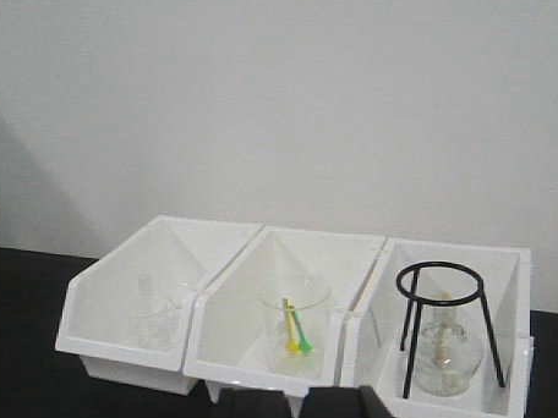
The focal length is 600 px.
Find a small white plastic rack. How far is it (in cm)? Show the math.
Location: (201, 308)
Edges: (66, 300), (530, 358)
Apparent size = sqrt((530 - 66)^2 + (358 - 300)^2) = 468 px
True size ≈ 47.0 cm
Depth = focal length * true size / apparent size = 600 * 47.0 / 468 = 60.3 cm
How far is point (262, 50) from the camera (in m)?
0.712
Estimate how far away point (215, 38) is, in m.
0.725
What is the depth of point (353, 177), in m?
0.749
